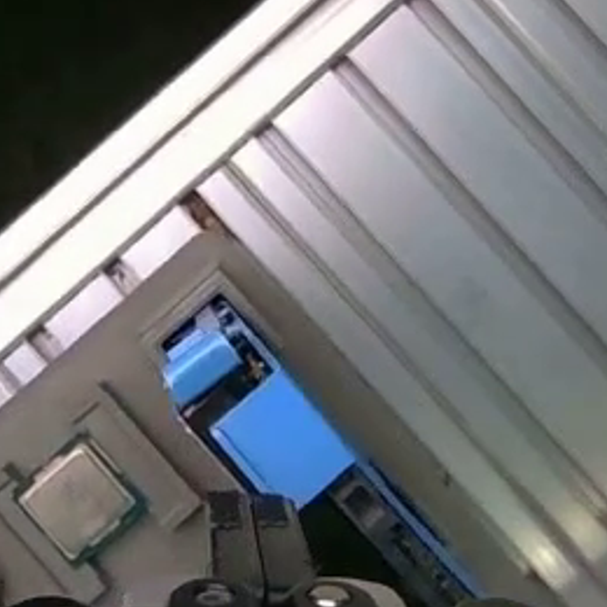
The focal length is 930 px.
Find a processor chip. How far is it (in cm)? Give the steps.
Pixel: (80, 500)
Edge pixels: (47, 465), (110, 538)
Apparent size = √((110 − 47)² + (538 − 465)²) = 96 px
True size ≈ 3.5 cm
Depth = focal length × true size ÷ apparent size = 930 × 3.5 ÷ 96 = 33.9 cm
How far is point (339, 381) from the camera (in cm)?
35.5
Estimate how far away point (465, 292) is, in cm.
36.0
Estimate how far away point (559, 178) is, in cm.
36.2
